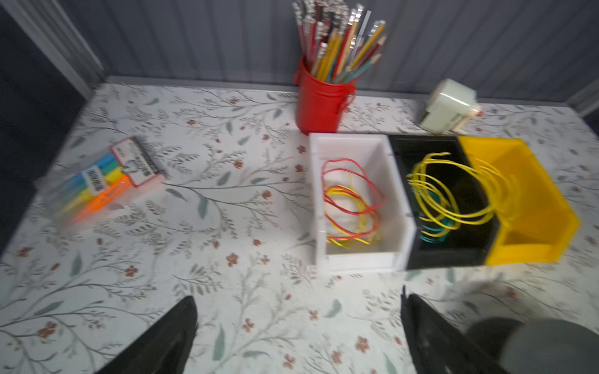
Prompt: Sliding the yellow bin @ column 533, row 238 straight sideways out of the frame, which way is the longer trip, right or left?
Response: Left.

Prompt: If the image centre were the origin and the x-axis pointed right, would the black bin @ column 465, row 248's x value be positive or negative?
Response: Positive.

